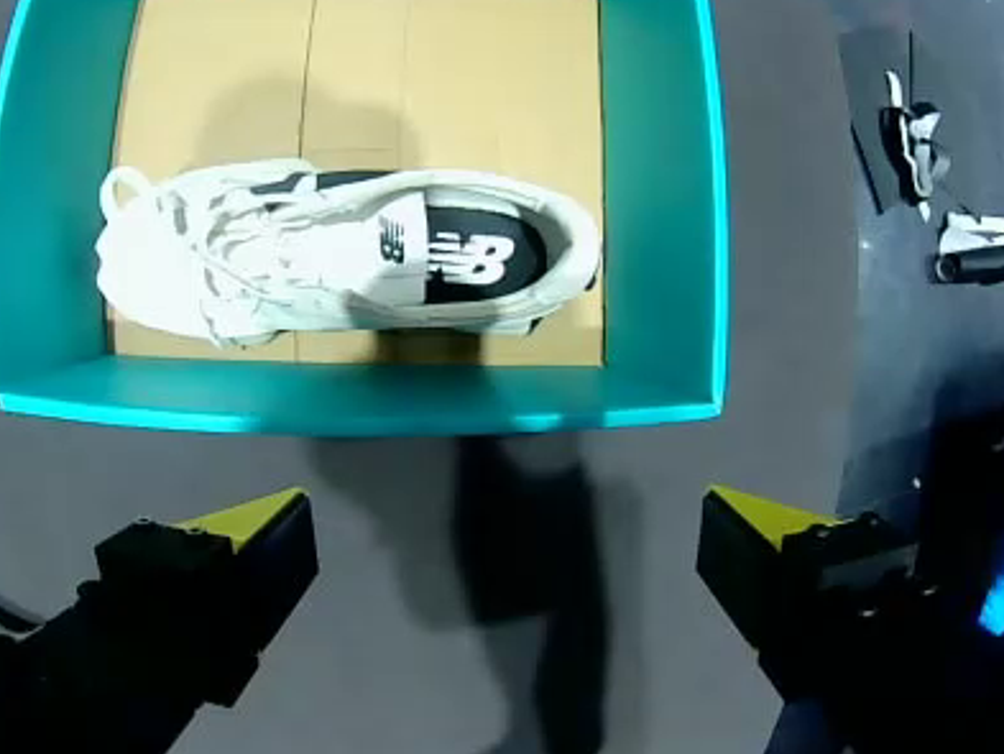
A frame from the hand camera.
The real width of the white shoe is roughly 7.1 cm.
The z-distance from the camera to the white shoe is 24.7 cm.
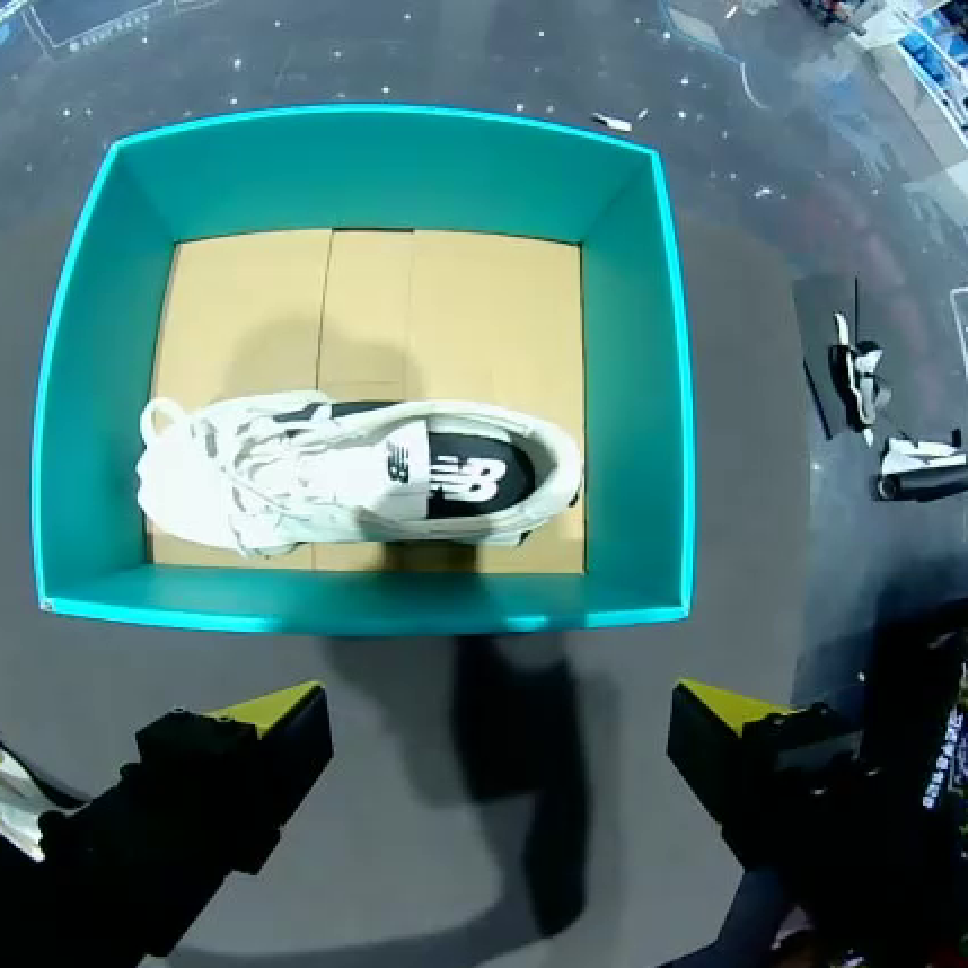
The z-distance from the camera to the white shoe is 24.7 cm.
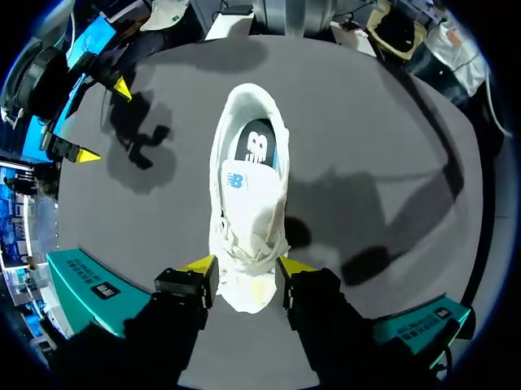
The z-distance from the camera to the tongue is 17.9 cm.
